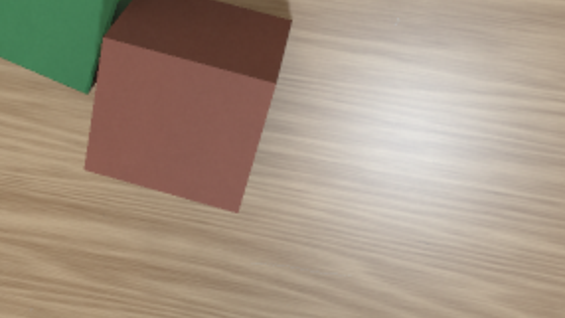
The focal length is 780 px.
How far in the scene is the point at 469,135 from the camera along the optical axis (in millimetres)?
228

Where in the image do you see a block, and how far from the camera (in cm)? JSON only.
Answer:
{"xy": [184, 95], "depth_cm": 18.3}

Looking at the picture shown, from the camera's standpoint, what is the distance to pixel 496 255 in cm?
24.6

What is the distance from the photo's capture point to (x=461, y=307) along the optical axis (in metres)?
0.26

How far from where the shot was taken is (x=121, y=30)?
0.601 ft

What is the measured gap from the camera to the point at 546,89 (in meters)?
0.22
